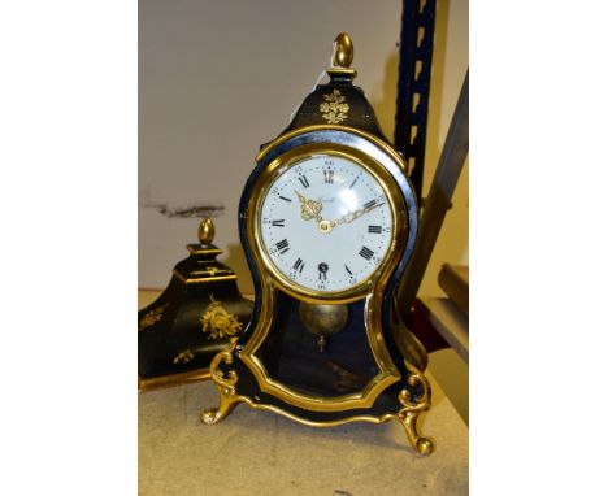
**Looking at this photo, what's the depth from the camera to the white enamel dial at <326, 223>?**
~69.5 centimetres.

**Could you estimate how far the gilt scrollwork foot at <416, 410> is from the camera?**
~70.8 centimetres.

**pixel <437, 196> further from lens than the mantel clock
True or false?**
True.

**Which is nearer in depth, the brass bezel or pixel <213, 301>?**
The brass bezel.

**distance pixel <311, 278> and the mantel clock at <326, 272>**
~1.3 centimetres.

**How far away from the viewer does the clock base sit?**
~71.1 centimetres.

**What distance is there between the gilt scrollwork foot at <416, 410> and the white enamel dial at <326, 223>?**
~16.0 centimetres.

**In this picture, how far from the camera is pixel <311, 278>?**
~70.8 centimetres.

